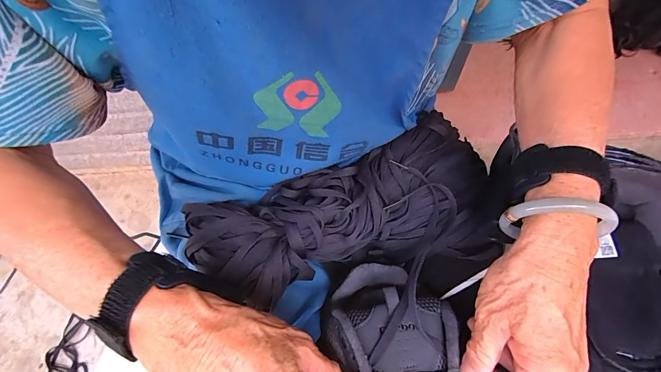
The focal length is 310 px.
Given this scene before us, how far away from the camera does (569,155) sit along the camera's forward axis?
0.705 ft

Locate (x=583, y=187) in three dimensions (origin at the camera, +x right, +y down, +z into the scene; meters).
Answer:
(0.164, 0.001, 0.203)

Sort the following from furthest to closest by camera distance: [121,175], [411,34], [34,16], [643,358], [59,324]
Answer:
1. [121,175]
2. [59,324]
3. [643,358]
4. [411,34]
5. [34,16]

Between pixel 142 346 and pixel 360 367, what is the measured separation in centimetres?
14.5

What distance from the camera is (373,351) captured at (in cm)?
24.0

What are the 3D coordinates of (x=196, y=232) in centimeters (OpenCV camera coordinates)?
(-12.0, 4.2, 27.9)

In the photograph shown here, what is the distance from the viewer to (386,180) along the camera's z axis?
12.70 inches

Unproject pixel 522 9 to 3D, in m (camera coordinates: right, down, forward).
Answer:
(0.150, -0.138, 0.245)

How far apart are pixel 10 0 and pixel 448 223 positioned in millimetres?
343

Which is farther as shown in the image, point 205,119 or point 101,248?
point 205,119

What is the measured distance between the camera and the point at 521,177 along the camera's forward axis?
0.234m

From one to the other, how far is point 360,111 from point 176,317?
7.87 inches

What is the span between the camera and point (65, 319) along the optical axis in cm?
69.9

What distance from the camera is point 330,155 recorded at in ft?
0.937

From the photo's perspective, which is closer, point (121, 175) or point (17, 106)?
point (17, 106)

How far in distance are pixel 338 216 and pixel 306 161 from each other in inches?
2.33

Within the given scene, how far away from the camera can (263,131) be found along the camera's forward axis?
257 millimetres

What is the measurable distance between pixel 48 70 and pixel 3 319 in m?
0.846

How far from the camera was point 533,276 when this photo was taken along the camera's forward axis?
0.193 meters

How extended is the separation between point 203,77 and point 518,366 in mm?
277

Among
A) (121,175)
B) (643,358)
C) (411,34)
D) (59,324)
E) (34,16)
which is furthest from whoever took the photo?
(121,175)

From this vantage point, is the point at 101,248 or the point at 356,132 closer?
the point at 101,248

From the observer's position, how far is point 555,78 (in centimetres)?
24.2
